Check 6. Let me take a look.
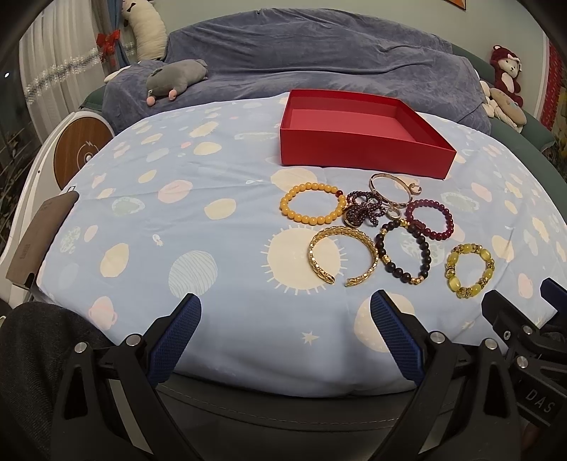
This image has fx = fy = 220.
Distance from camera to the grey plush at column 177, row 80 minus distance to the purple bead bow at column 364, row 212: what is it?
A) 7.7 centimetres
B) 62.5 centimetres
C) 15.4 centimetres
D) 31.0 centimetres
B

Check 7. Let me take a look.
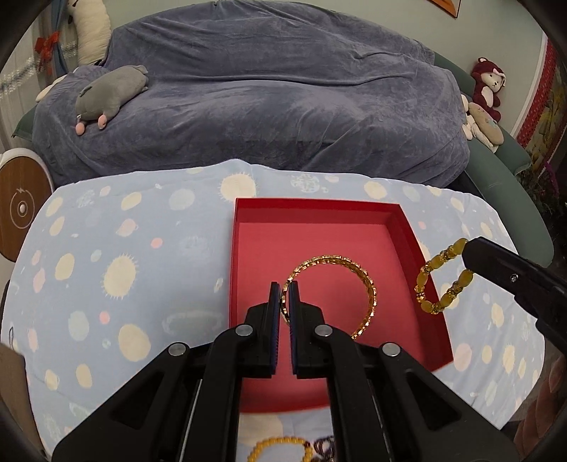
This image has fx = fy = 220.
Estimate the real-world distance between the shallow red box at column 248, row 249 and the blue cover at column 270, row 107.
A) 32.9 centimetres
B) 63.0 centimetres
B

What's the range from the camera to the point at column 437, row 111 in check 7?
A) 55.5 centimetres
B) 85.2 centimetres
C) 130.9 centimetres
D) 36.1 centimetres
B

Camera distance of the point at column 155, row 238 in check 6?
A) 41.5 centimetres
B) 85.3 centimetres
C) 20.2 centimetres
C

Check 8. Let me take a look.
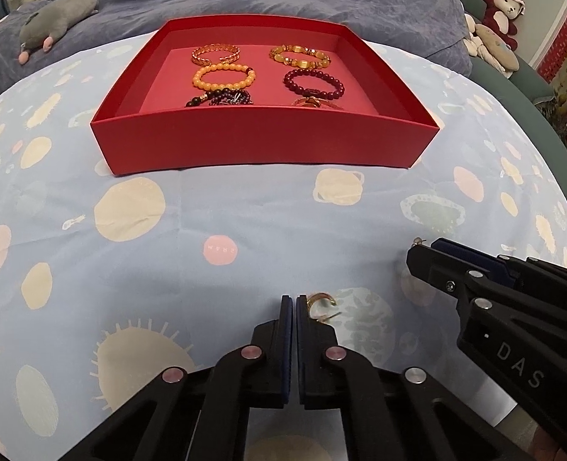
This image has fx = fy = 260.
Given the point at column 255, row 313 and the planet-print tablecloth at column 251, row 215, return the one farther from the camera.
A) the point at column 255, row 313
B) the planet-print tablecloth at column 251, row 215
B

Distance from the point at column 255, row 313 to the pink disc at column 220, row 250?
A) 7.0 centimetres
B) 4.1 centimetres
B

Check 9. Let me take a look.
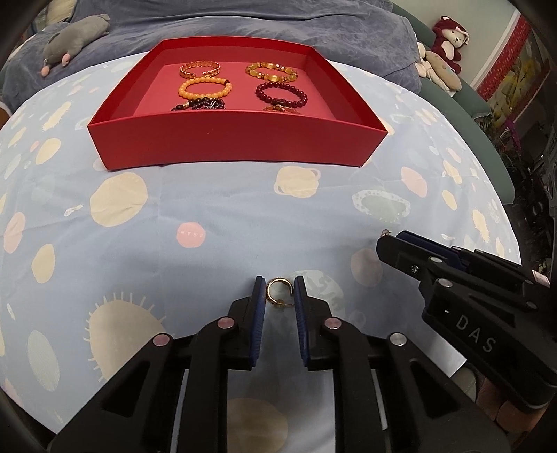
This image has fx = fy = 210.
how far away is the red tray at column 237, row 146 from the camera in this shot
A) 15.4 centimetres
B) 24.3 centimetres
A

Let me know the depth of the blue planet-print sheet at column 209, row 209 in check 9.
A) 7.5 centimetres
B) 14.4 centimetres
B

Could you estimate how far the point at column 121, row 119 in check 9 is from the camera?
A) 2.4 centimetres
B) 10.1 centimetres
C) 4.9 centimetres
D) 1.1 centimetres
B

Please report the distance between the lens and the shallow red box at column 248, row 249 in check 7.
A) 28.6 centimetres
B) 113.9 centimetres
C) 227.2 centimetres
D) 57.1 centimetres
A

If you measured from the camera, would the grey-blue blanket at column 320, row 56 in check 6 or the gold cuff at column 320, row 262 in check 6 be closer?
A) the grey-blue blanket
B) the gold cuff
B

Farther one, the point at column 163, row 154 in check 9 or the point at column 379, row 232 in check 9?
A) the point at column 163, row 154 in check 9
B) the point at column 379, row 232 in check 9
B

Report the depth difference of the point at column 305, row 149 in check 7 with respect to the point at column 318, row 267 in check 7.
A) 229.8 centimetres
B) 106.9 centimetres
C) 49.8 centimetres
C

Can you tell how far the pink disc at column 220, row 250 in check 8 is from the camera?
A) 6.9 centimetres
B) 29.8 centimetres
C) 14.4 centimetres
C

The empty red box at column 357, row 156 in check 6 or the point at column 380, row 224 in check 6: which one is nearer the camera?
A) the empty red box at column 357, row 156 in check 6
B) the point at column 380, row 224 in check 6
B

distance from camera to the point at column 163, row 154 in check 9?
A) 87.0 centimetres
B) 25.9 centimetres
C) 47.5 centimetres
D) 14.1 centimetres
D

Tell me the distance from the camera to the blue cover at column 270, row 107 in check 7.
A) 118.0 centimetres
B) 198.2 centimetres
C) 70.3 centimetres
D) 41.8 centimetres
C

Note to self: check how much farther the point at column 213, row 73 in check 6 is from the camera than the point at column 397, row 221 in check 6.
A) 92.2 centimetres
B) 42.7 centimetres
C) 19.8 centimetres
A

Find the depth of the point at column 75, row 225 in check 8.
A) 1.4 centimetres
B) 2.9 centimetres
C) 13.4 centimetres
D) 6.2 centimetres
C

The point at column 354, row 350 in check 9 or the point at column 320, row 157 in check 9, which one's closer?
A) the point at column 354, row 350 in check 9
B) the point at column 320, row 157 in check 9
A

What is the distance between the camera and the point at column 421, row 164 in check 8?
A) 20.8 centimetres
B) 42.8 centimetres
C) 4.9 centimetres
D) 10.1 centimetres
A

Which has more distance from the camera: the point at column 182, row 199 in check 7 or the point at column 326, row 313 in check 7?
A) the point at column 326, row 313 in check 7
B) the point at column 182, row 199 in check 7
B

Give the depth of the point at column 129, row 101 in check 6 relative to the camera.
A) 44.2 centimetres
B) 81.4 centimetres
B

